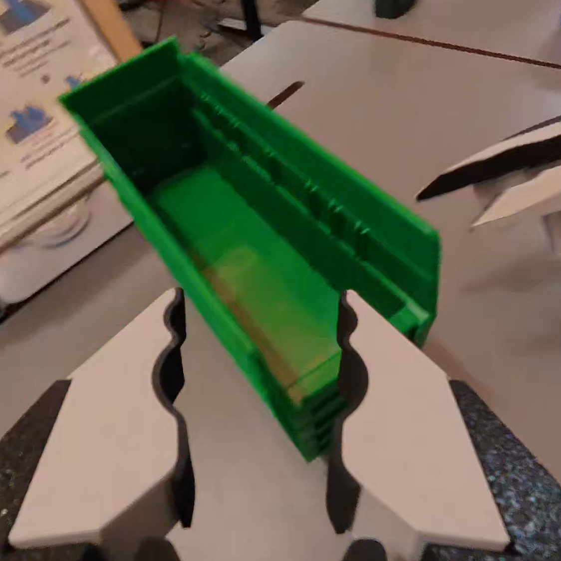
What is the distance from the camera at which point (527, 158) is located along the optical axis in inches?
11.31

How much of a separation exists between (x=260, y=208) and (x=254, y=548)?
27.1 cm

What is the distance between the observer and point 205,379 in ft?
1.205

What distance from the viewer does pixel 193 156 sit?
1.359 feet

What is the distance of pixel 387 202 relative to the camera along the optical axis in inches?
8.15

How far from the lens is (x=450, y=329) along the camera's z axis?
363mm

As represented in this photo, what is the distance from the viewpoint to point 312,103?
63.0 cm

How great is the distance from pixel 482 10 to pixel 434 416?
0.816 m

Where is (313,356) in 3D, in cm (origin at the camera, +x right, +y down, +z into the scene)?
(2.2, 5.6, 27.7)

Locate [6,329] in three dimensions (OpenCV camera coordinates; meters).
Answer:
(-0.320, 0.060, 0.449)

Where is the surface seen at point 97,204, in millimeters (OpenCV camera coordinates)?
(-255, -98, 562)

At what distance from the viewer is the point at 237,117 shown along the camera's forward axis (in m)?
0.311

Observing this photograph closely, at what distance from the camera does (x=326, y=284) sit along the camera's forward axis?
31.0 centimetres

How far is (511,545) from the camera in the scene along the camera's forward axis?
58mm
